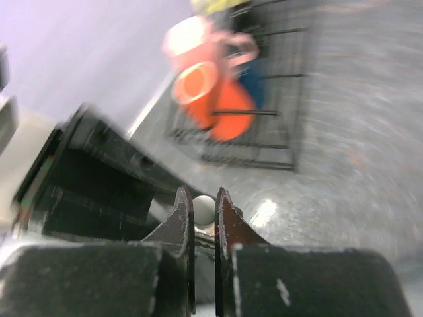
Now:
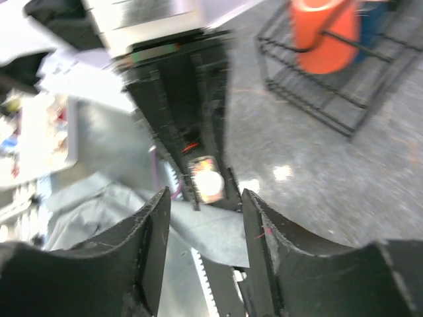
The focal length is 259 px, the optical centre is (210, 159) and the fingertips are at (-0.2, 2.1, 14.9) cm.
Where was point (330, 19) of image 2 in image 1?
[211, 100]
